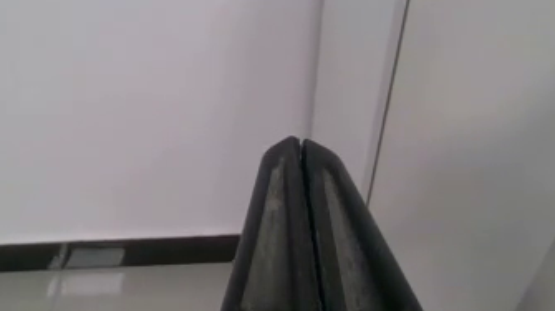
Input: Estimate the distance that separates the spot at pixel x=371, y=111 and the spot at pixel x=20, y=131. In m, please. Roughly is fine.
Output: Best guess: 0.40 metres.
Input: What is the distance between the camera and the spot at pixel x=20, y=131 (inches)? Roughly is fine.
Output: I'd say 23 inches.
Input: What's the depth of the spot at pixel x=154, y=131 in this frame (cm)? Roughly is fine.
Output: Maybe 61 centimetres.
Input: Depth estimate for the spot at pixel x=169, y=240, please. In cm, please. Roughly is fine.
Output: About 70 centimetres.
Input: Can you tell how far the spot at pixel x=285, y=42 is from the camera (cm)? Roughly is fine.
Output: It's roughly 57 centimetres from the lens.
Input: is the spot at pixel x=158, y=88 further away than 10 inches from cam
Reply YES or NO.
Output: YES
